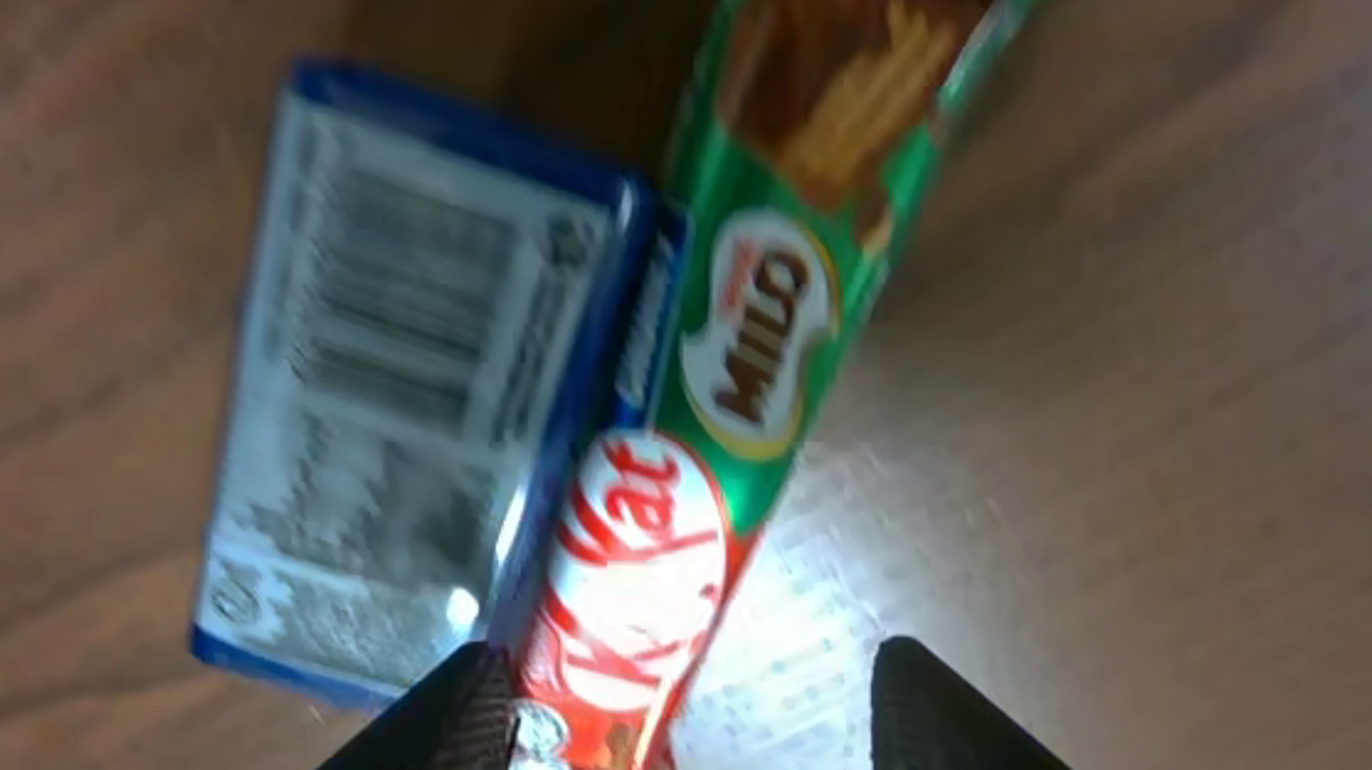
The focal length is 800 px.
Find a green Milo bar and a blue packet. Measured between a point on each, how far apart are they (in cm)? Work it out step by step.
Green Milo bar: pixel (798, 289), depth: about 8.7 cm
Blue packet: pixel (400, 391), depth: about 9.1 cm
Gap in the image plane: about 4.6 cm
Depth gap = 9.1 - 8.7 = 0.4 cm
Total distance = sqrt(gap in the image plane^2 + depth gap^2) = sqrt(4.6^2 + 0.4^2) = 4.6 cm
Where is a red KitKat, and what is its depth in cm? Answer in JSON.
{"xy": [625, 573], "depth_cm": 9.9}
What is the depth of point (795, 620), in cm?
12.8
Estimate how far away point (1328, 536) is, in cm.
12.3
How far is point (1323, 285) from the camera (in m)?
0.11
